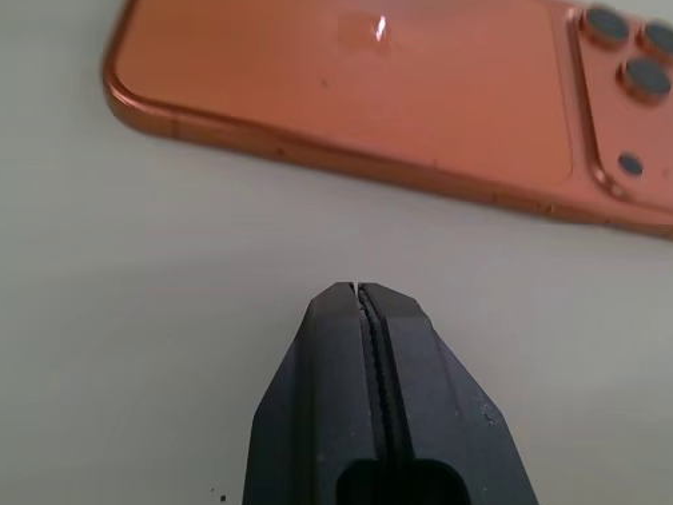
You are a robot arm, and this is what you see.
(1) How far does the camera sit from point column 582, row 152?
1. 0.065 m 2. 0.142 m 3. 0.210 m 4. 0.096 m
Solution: 2
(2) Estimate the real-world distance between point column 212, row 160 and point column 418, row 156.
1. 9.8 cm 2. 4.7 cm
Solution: 2
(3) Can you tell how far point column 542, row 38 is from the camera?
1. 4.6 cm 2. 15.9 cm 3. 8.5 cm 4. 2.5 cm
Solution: 2
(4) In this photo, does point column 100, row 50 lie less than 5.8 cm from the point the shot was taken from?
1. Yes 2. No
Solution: 2
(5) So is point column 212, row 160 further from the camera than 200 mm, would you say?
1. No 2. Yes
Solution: 1
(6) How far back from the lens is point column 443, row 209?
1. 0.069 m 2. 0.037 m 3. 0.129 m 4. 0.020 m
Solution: 3
